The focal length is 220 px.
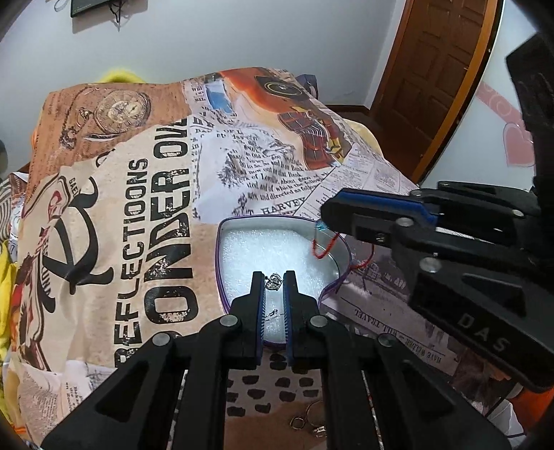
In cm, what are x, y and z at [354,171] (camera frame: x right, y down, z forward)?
(10.2, -7.0, 27.2)

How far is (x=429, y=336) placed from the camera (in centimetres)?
13.6

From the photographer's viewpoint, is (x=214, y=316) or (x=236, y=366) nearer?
(x=236, y=366)

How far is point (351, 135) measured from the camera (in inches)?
14.30

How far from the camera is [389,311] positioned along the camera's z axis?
15.3cm

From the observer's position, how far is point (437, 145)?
0.858m

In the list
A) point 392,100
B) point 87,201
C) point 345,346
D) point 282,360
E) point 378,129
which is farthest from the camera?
point 378,129

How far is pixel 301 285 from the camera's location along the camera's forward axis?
0.146 metres

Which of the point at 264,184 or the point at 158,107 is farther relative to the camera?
the point at 158,107

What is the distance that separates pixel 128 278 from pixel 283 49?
1489mm

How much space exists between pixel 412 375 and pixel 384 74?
7.124 ft

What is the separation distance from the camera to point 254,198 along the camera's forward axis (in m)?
0.212

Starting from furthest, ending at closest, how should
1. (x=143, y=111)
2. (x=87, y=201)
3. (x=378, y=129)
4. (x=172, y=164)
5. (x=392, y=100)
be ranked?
(x=378, y=129) > (x=392, y=100) > (x=143, y=111) > (x=172, y=164) > (x=87, y=201)

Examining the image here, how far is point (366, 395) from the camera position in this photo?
0.140ft

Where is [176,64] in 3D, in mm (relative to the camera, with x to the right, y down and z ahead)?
(-536, -863, 861)

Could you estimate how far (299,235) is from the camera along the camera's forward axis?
0.175 metres

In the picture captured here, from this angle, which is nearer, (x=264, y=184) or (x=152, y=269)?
(x=152, y=269)

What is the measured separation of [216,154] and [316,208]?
0.121 meters

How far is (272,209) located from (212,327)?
15.3cm

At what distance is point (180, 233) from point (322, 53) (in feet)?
5.415

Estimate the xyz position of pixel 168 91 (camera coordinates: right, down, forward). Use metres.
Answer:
(-0.296, -0.365, 0.468)

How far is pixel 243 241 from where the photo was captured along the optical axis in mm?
166

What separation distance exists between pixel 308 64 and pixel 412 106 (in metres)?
0.906
